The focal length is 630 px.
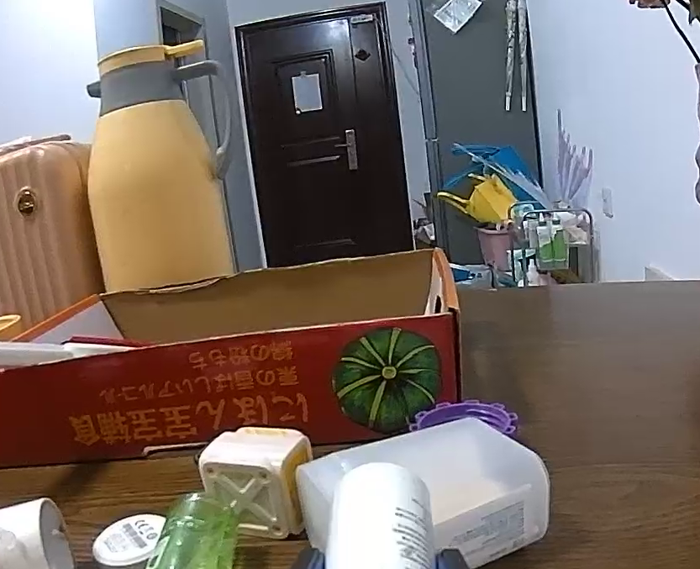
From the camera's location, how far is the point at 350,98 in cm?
469.3

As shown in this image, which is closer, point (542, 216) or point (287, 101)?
point (542, 216)

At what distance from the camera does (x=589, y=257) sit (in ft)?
6.72

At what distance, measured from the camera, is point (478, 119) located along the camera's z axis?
9.865ft

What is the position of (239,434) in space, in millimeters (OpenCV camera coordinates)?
(-52, 68, 280)

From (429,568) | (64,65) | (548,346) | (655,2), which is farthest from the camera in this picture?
(64,65)

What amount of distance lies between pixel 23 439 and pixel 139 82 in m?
0.38

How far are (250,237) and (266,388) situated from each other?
4451 mm

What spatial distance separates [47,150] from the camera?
592 millimetres

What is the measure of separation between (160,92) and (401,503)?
0.57m

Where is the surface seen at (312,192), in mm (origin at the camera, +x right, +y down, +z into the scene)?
(-294, -720, 4858)

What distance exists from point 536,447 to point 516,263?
6.961 feet

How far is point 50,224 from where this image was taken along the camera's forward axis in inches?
23.49

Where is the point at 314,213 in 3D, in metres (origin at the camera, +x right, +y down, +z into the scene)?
(-0.275, -0.563, 4.887)

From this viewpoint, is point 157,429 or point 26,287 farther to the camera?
point 26,287

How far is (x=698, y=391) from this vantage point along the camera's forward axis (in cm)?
35.4

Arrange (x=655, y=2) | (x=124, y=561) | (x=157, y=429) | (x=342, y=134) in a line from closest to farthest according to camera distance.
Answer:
(x=124, y=561), (x=157, y=429), (x=655, y=2), (x=342, y=134)

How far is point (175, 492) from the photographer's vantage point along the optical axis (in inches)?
12.35

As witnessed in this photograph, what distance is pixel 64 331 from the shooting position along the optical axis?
50.1 cm

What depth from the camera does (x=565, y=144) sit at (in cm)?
237.0

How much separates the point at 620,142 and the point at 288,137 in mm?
3475

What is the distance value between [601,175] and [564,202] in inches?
18.34

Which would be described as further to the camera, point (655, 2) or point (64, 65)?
point (64, 65)
